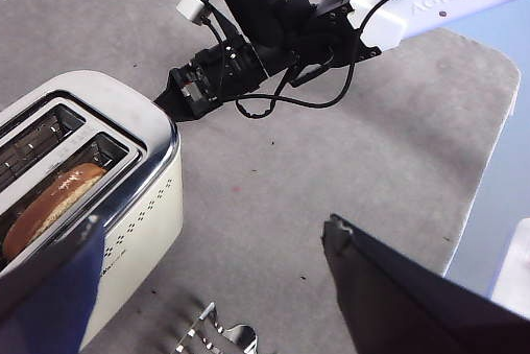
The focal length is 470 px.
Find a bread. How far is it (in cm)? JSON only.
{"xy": [73, 183], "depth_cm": 38.9}
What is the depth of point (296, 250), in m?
0.551
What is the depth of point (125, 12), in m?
0.799
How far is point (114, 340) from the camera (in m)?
0.485
